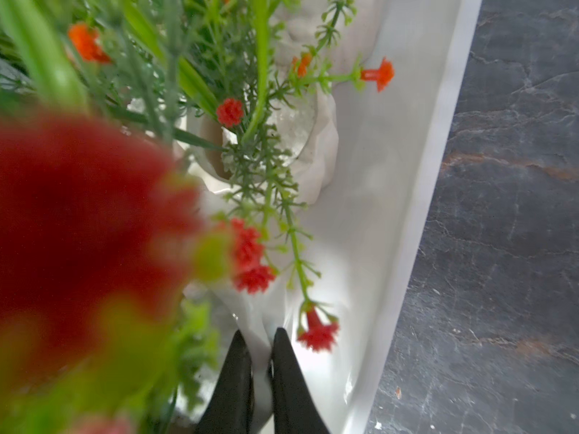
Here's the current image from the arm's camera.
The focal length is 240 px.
**Question:** Can you measure the point at (447,142) to the point at (385,387)?
(1) 6 in
(2) 4 in
**Answer:** (1) 6 in

**Question:** I want to know how far the point at (524,162) is from the camera.
(1) 13 in
(2) 3 in
(3) 2 in
(4) 7 in
**Answer:** (4) 7 in

**Question:** distance from camera to the point at (447,142)?
(1) 7 in
(2) 19 in
(3) 4 in
(4) 12 in
**Answer:** (1) 7 in

**Question:** Which sits further from the lens, the point at (491,50) or the point at (255,376)?
(1) the point at (491,50)
(2) the point at (255,376)
**Answer:** (1) the point at (491,50)

**Question:** Roughly how far is the point at (545,246) from the point at (524,162) in the actual scene, in inches? A rough figure will do.
**Answer:** 2 in

**Question:** How far does the camera sit from the point at (469,361)?
(1) 4 in
(2) 7 in
**Answer:** (2) 7 in

**Question:** Find the distance between the point at (545,246) and the camera.
(1) 7 in
(2) 3 in
**Answer:** (1) 7 in

